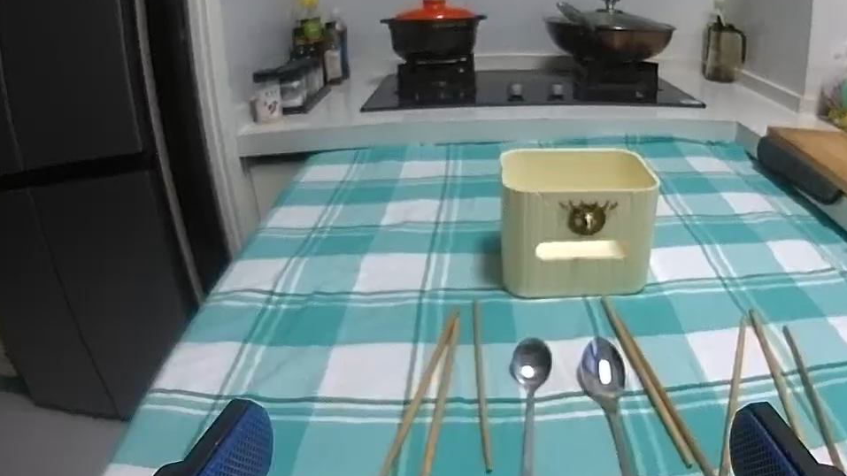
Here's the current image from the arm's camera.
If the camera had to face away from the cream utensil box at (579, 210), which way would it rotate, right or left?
left

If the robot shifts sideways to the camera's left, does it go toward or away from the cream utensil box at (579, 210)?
away from

